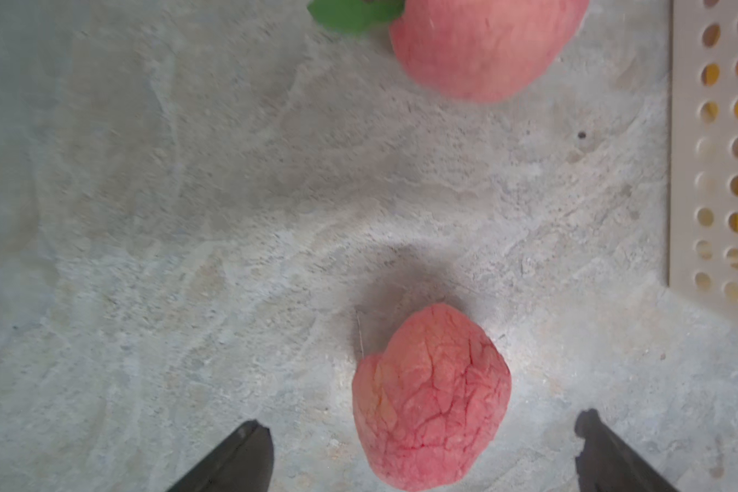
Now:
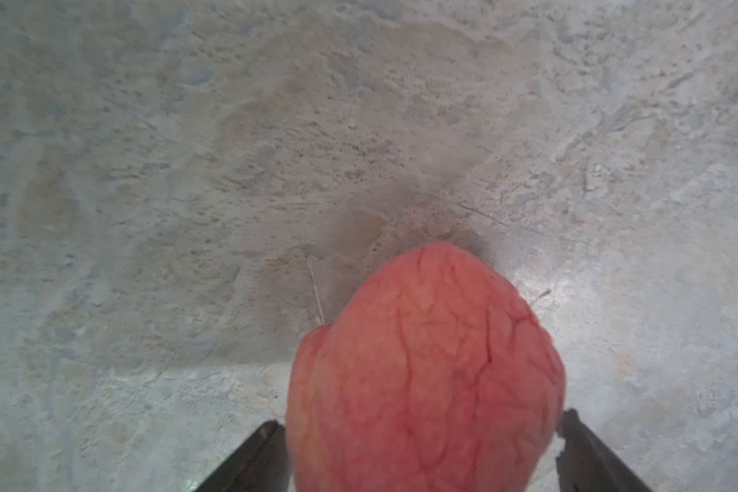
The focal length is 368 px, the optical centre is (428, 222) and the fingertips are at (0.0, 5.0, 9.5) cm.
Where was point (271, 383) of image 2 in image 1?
[324, 399]
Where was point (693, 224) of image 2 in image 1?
[587, 292]
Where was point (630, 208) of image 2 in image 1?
[549, 283]
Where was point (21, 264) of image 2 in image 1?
[181, 316]
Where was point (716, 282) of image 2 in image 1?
[606, 329]
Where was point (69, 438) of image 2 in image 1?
[181, 441]
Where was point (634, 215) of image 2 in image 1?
[552, 287]
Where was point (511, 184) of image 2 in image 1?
[479, 269]
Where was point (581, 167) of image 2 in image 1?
[519, 259]
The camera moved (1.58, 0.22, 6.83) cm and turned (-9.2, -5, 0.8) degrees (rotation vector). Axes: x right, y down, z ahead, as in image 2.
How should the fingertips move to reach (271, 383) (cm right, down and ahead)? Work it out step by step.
In image 1: (324, 399)
Lens distortion: small
Without the rotation = (324, 399) rotated by (9.2, 5, -0.8) degrees = (365, 329)
Disparity in x = 365 - 271 = 94 px
Pixels from centre = 365 - 428 = -63 px
Depth = (focal length × move right - pixels from centre × move ahead) / disparity = (368 × 1.58 - (-63) × 6.83) / 94 = (581.44 - (-430.29)) / 94 = 1011.73 / 94 = 10.8 cm
Right of the camera ≈ -4.6 cm
Down from the camera ≈ 4.4 cm
From the fingertips = (right, down, depth) - fingertips = (-4.6, 4.4, 10.8) - (0.0, 5.0, 9.5) = (-4.6, -0.6, 1.3) cm
Between the fingers? maybe
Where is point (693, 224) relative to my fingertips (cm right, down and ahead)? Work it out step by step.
In image 1: (587, 292)
Lens distortion: small
Without the rotation = (587, 292) rotated by (9.2, 5, -0.8) degrees = (624, 231)
Disparity in x = 624 - 693 = -69 px
Pixels from centre = 624 - 428 = 196 px
Depth = (focal length × move right - pixels from centre × move ahead) / disparity = (368 × 1.58 - 196 × 6.83) / (-69) = (581.44 - 1338.68) / (-69) = -757.24 / (-69) = 11.0 cm
Right of the camera = (x - centre x) × depth / focal length = (693 - 428) × 11.0 / 368 = 7.9 cm
Down from the camera = (y - centre y) × depth / focal length = (224 - 222) × 11.0 / 368 = 0.1 cm
From the fingertips = (right, down, depth) - fingertips = (7.9, 0.1, 11.0) - (0.0, 5.0, 9.5) = (7.9, -4.9, 1.5) cm
Between the fingers? no
